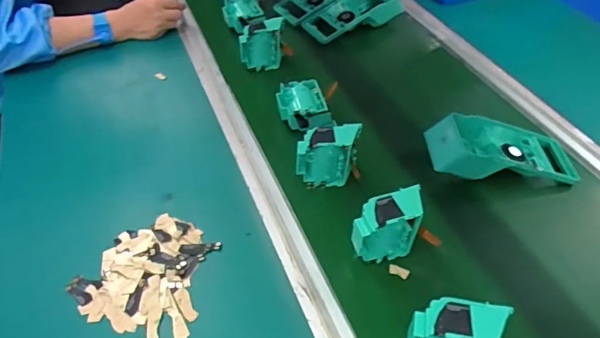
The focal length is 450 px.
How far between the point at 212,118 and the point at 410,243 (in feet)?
1.232

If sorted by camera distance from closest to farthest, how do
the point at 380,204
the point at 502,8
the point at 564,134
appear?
the point at 380,204, the point at 564,134, the point at 502,8

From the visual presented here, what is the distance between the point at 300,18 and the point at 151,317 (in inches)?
25.15

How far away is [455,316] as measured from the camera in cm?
38.3

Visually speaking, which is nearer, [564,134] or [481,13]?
[564,134]

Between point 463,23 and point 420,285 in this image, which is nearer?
point 420,285

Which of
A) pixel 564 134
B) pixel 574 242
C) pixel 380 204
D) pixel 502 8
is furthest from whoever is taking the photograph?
pixel 502 8

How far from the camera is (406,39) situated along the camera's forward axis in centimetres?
84.2

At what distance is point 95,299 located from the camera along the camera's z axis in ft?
1.492

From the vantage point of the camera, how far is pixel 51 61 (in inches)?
29.18

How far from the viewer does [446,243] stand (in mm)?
542

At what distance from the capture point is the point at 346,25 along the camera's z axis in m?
0.853

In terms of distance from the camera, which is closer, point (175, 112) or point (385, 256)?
point (385, 256)

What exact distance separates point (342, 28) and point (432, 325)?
2.011ft

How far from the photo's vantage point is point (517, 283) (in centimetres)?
53.2

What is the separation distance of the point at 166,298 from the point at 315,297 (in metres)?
0.153

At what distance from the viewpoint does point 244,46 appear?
725mm

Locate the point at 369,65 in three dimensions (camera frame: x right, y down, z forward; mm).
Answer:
(122, -184, 805)

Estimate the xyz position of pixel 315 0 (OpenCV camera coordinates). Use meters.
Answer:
(0.031, -0.340, 0.916)

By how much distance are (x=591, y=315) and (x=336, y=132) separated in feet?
1.149

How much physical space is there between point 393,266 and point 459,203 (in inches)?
6.25

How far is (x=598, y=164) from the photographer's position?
2.048 feet

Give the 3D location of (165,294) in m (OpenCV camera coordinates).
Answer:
(-0.139, 0.130, 0.458)
